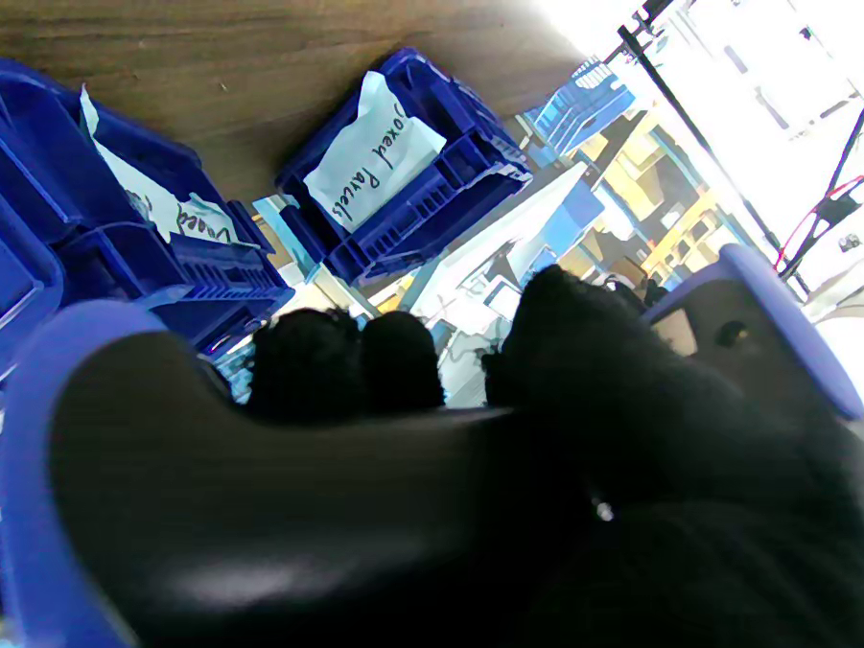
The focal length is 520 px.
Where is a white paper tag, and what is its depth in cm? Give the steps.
Location: (386, 147)
Endpoints: (315, 199), (404, 112)
Apparent span = sqrt((404 - 315)^2 + (199 - 112)^2) = 124 px
Real span ≈ 12.1 cm
Depth = focal length * real span / apparent span = 520 * 12.1 / 124 = 50.7 cm
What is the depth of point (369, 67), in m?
0.49
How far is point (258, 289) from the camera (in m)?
0.34
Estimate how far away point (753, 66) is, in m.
2.78
